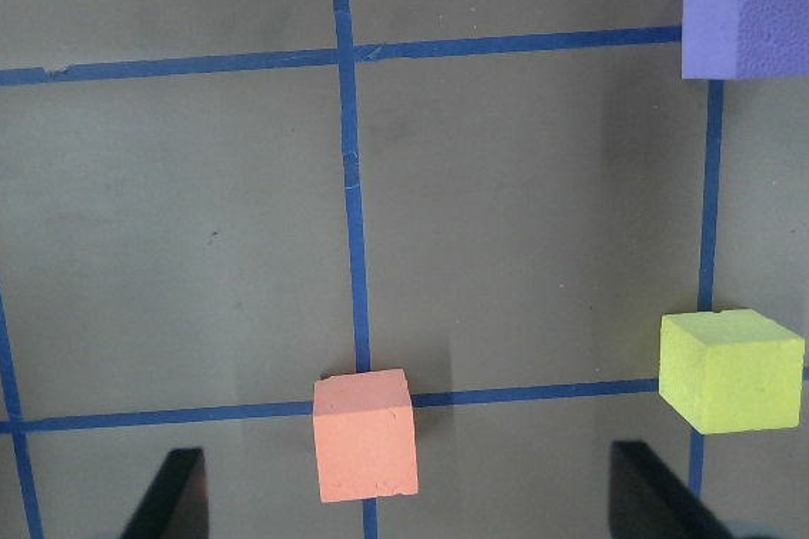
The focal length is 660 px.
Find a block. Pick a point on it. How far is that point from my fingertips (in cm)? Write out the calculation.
Where the fingertips would meet: pixel (403, 459), depth ~ 16.0 cm
Block: pixel (731, 363), depth ~ 40.1 cm
Ahead = object depth - fingertip depth = 40.1 - 16.0 = 24.1 cm
Right of the fingertips ~ 21.6 cm
Down from the fingertips ~ 2.9 cm
Distance = sqrt(ahead**2 + right**2 + down**2) = sqrt(24.1**2 + 21.6**2 + 2.9**2) = 32.5 cm
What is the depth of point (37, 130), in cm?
42.5
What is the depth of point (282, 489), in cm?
47.7
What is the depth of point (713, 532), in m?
0.111
